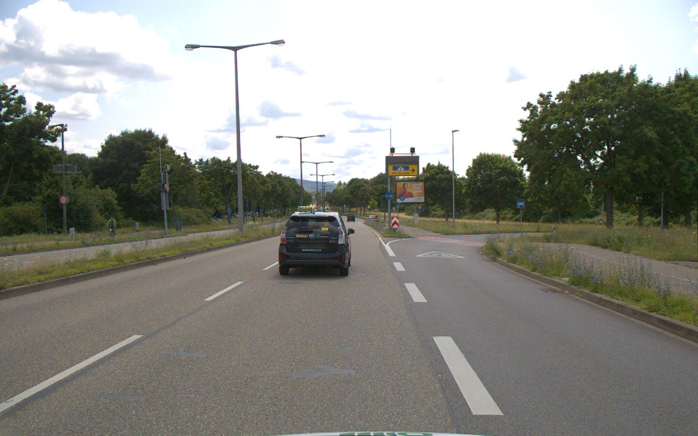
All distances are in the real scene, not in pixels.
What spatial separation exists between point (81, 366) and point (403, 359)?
3.23m

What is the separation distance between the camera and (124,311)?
29.1ft

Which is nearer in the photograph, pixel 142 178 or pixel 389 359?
pixel 389 359

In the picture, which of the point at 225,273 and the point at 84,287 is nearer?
the point at 84,287

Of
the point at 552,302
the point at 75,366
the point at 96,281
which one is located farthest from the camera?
the point at 96,281

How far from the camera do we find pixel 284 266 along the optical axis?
14.2 m

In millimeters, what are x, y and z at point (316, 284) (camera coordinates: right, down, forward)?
(-817, 1427, 12522)

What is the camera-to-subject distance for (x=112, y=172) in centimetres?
7367

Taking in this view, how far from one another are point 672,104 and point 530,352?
148ft

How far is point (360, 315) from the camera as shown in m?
8.77

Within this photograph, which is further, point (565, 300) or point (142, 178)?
point (142, 178)

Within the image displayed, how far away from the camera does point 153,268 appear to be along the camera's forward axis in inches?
614

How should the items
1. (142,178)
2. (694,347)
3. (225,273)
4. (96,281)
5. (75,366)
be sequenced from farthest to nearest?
(142,178), (225,273), (96,281), (694,347), (75,366)

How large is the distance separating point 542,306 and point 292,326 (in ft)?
14.7

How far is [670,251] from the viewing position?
1877 centimetres

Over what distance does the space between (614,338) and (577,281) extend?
209 inches

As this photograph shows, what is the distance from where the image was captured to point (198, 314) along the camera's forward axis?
337 inches

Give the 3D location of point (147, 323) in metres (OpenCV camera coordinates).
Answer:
(-2.80, 1.41, 7.94)

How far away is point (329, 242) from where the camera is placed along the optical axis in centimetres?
1360

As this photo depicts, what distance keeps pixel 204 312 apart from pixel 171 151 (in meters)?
60.4

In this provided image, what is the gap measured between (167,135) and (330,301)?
7447cm

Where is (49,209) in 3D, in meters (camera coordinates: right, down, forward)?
(-28.11, -0.42, 54.02)

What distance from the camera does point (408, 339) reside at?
283 inches
